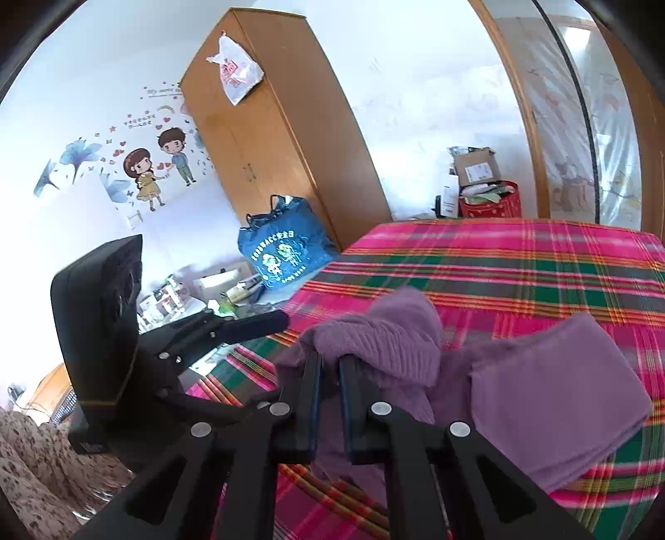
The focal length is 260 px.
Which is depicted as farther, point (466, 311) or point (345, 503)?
point (466, 311)

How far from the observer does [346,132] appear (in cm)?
124.3

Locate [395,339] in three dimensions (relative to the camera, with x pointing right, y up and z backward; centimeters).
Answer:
(3.6, -2.7, -13.7)

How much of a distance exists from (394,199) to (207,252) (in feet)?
4.236

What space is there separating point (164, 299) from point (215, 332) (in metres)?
1.334

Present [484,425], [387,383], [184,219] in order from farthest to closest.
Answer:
[184,219]
[484,425]
[387,383]

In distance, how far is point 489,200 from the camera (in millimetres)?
889

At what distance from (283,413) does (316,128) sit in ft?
4.315

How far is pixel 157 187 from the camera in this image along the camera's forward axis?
1253 mm

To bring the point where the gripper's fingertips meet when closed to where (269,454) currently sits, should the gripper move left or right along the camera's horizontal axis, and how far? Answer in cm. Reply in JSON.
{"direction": "left", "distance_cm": 1.8}

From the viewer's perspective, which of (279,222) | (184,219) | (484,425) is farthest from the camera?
(184,219)

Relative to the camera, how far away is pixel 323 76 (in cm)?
107.2

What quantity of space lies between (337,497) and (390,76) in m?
1.611

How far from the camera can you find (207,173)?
1491 mm

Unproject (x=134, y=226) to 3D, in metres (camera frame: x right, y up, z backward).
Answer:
(-1.192, 0.402, -1.184)

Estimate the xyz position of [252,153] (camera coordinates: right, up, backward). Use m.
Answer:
(-0.423, 0.754, -1.194)

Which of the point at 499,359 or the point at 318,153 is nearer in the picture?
the point at 499,359

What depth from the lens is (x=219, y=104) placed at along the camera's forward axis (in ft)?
3.562

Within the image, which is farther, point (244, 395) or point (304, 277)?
point (304, 277)

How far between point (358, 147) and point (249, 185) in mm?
690

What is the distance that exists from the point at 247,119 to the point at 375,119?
72.3 cm

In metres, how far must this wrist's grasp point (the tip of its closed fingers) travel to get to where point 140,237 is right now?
0.143

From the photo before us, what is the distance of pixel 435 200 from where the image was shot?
1.310 meters

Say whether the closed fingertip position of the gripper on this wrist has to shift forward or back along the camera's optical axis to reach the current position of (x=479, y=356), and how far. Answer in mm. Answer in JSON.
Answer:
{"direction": "forward", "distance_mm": 80}

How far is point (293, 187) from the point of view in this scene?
1178 millimetres

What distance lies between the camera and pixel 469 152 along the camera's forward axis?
1.007m

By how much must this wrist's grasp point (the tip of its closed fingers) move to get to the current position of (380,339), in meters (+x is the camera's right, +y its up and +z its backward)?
(0.026, 0.011, -0.004)
